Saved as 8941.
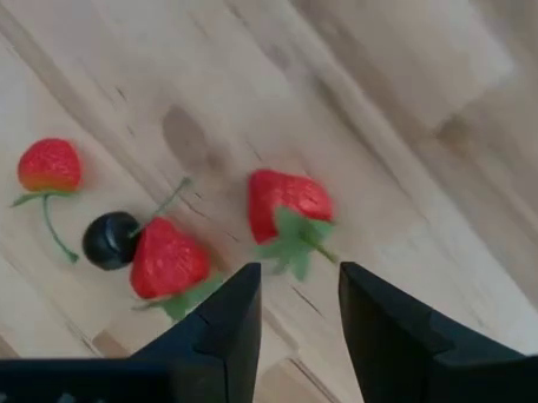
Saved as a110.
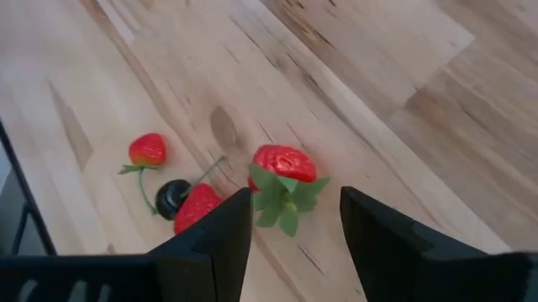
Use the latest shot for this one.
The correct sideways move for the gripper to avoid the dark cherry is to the right.
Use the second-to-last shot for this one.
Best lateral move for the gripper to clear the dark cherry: right.
